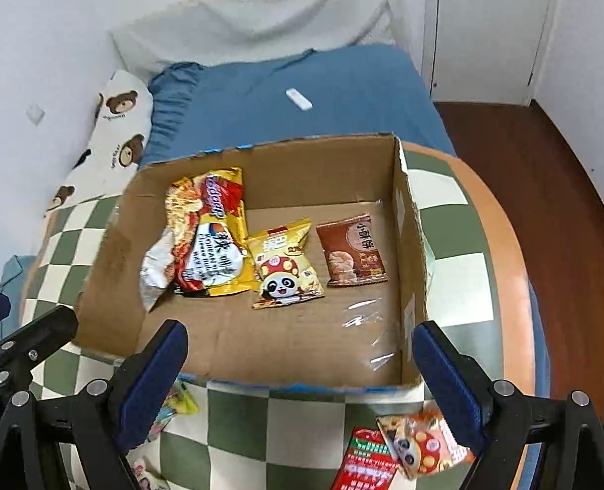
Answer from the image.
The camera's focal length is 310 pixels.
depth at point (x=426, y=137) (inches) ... 35.5
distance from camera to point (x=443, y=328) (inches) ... 10.7
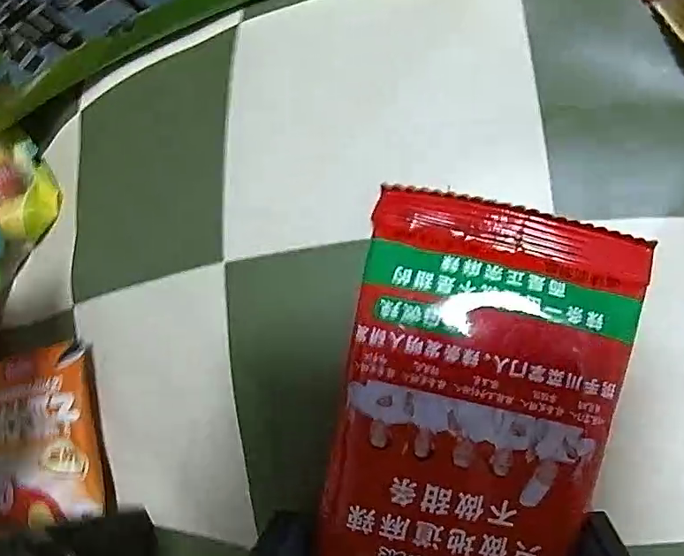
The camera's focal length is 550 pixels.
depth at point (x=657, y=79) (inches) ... 4.1
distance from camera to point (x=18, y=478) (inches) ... 6.3
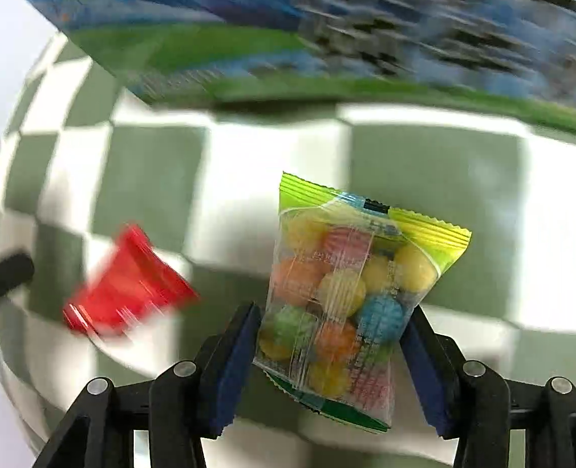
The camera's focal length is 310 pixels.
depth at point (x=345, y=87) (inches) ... 4.7
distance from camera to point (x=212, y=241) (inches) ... 5.3
